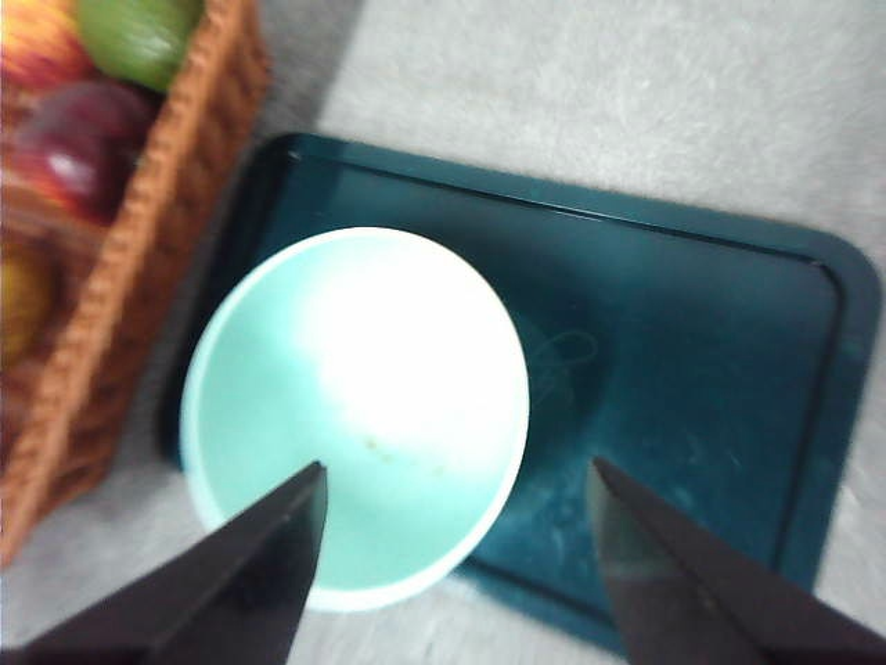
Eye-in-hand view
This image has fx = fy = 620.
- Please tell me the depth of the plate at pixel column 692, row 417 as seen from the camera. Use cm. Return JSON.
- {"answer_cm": 22.6}
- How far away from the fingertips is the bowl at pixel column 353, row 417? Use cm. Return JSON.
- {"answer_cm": 14.3}
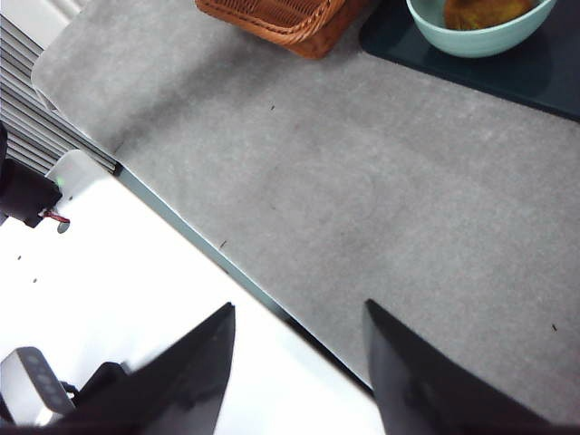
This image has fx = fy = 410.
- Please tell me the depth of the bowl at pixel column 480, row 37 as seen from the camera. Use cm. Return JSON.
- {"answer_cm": 30.9}
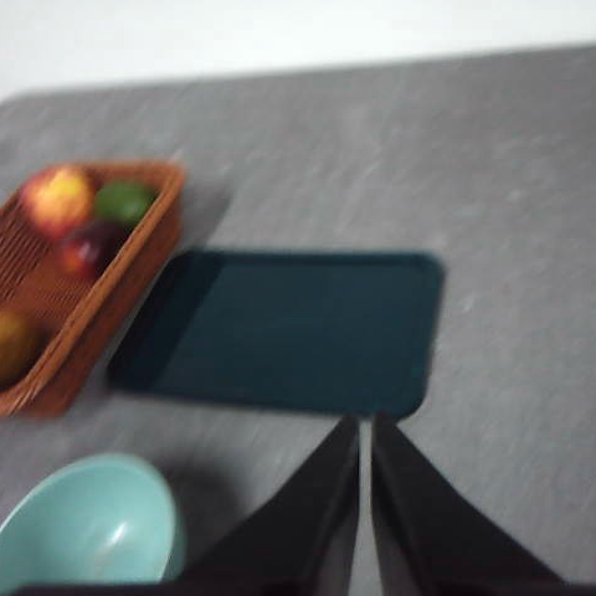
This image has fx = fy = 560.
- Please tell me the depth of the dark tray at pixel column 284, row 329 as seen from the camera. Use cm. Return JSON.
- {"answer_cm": 46.3}
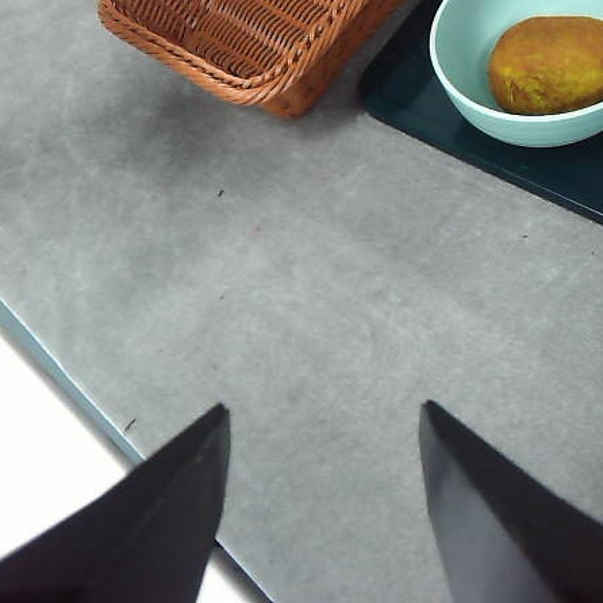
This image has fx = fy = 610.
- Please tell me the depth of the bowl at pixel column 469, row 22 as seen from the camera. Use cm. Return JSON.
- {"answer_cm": 34.8}
